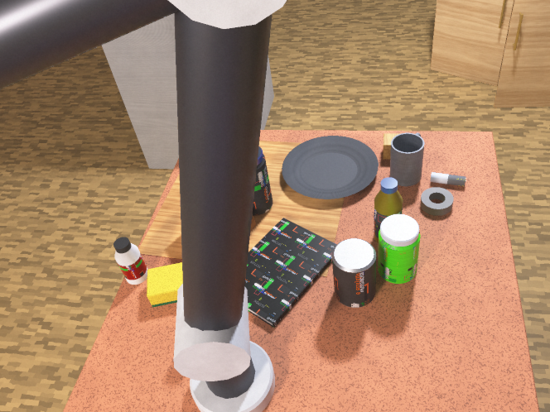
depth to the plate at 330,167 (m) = 1.21
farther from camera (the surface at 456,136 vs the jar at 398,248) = surface at 456,136
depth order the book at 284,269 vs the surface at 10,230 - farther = surface at 10,230
